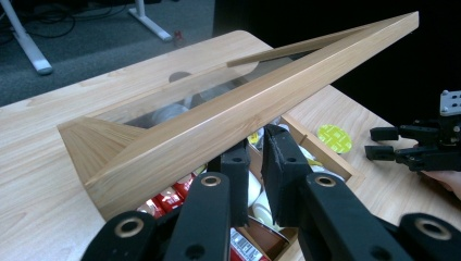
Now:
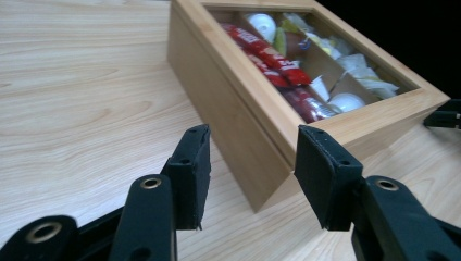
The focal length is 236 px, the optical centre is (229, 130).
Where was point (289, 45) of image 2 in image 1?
hidden
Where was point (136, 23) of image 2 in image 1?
[46, 130]
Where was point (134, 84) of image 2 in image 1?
[47, 227]
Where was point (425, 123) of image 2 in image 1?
[367, 156]
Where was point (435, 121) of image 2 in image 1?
[376, 156]
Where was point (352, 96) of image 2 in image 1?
hidden
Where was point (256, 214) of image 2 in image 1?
out of view
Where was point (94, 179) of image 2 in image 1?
out of view
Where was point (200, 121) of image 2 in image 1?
hidden
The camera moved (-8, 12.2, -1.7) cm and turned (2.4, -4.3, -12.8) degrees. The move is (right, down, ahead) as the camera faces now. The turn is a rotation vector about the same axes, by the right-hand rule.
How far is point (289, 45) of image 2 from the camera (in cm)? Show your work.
Match in image 1: hidden, so can't triangulate
Depth by eye: about 27.5 cm
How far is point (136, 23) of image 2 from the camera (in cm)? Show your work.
Match in image 1: (46, 130)
Lens distortion: small
Corrected for the turn = (46, 130) rotated by (-2.4, 4.3, 12.8) degrees = (76, 103)
Shift in y = 103 - 23 = 80 px
Pixels from centre = 103 - 130 = -27 px
Depth = (focal length * move down - pixels from centre * move ahead) / shift = (236 * 12.2 - (-27) * (-1.7)) / 80 = (2879.2 - 45.9) / 80 = 2833.3 / 80 = 35.4 cm
